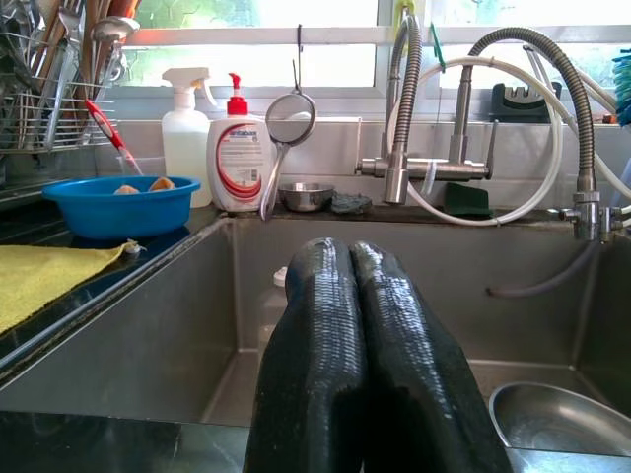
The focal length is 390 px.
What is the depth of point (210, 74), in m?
0.566
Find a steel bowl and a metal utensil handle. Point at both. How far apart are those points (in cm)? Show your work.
Steel bowl: at (301, 197), depth ≈ 56.5 cm
Metal utensil handle: at (268, 201), depth ≈ 57.0 cm
Difference in the image plane ≈ 4.8 cm
Depth difference = 57.0 - 56.5 = 0.5 cm
Total distance = √(difference in the image plane² + depth difference²) = √(4.8² + 0.5²) = 4.8 cm
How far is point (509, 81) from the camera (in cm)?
60.9
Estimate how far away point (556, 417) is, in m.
0.463
